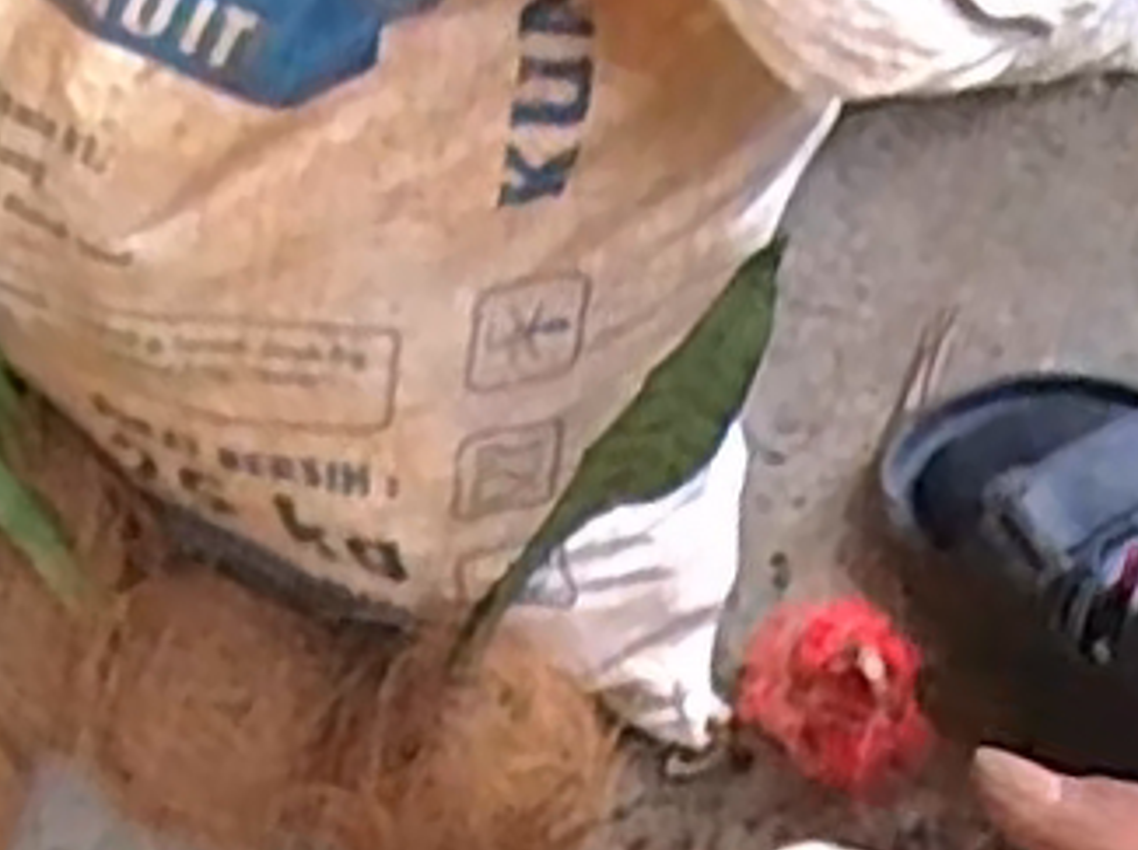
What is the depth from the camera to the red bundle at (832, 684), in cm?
69.5
